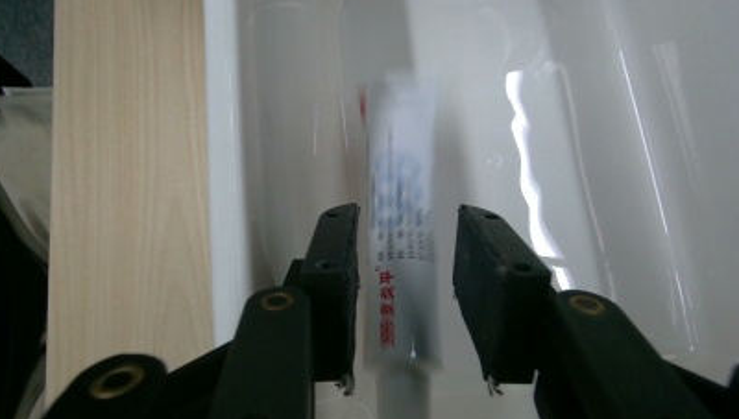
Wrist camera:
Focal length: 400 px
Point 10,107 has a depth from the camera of 315 millimeters.
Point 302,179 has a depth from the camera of 214 millimeters.
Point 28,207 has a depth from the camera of 296 millimeters.
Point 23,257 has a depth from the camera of 297 millimeters.
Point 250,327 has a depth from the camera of 60 millimeters.
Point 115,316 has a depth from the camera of 206 millimeters.
